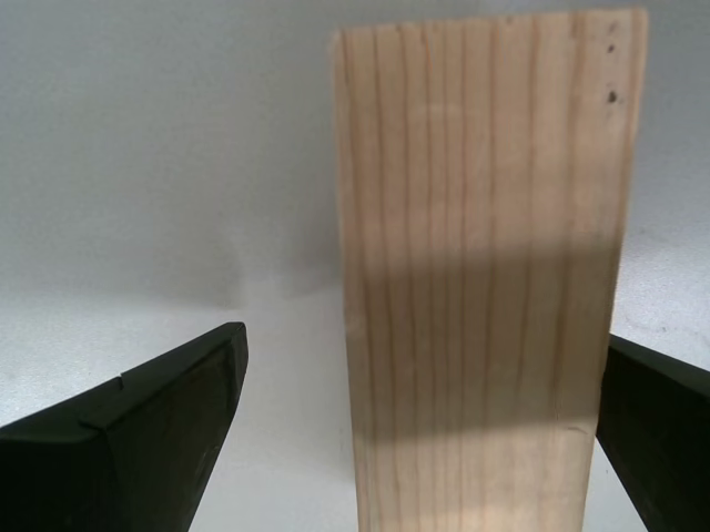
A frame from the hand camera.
Camera distance of the spot at pixel x=99, y=37?
10.4 cm

Pick the farther one: the spot at pixel x=307, y=462 or the spot at pixel x=667, y=125.
the spot at pixel x=307, y=462

Does the spot at pixel x=663, y=229 lie beyond 6 cm of the camera? Reply YES or NO.
YES

Looking at this photo, what's the depth of the spot at pixel x=667, y=296?
12.3 cm

From the camera, how far is the spot at pixel x=270, y=268?
12.1 cm

How far into the scene is the spot at pixel x=325, y=277, counting from the camera?
12.2 cm

